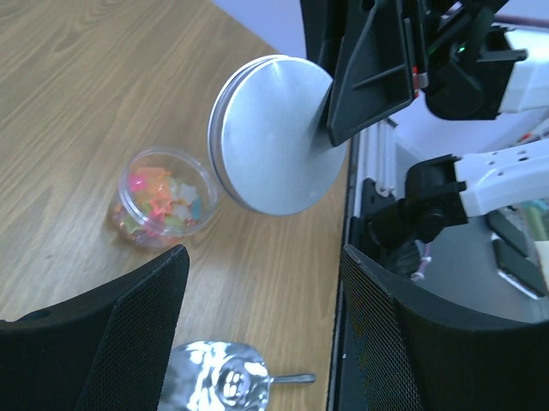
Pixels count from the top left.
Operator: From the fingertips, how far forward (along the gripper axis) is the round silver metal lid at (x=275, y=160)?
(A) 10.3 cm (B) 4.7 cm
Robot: (B)
